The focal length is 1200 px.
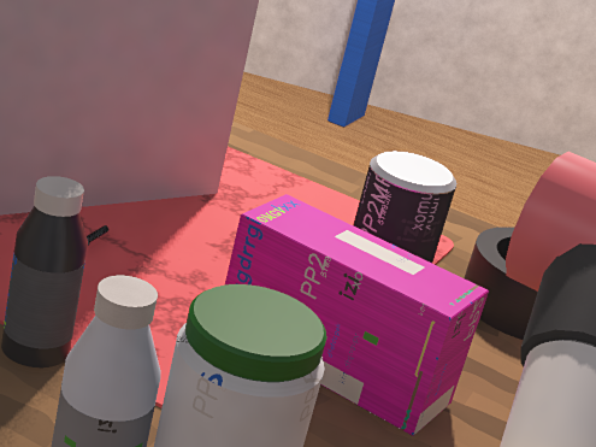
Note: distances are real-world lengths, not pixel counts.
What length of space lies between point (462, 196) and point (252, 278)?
84.57 inches

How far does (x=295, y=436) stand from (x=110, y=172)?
0.45 metres

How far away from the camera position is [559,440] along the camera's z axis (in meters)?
0.47

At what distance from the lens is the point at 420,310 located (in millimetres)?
774

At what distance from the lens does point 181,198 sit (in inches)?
41.35

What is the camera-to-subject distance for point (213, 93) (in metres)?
1.02

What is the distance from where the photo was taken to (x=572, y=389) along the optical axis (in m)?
0.49

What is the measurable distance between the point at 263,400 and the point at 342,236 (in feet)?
0.91

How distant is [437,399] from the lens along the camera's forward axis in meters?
0.82

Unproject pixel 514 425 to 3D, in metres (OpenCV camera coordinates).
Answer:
(0.087, 0.081, 0.488)

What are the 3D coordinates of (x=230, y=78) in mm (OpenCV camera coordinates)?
(-57, -123, 1021)

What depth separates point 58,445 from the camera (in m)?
0.61

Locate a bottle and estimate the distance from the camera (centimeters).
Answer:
(46, 276), 74.4 centimeters

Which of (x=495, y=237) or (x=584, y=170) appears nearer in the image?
(x=584, y=170)

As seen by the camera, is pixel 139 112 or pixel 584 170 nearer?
pixel 584 170

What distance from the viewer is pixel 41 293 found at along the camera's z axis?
0.75 meters

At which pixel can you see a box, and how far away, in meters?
(365, 307), 0.796 meters

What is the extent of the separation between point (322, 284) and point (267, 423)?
23.9 centimetres
